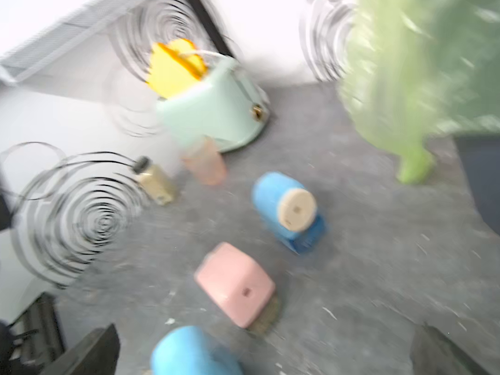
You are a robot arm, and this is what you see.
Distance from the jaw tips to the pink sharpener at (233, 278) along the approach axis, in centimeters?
16.5 cm
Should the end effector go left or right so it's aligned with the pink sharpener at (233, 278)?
left
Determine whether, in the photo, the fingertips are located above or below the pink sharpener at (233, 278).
below
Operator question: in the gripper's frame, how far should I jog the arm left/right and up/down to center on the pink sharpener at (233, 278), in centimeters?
left 3.4 cm / down 14.3 cm
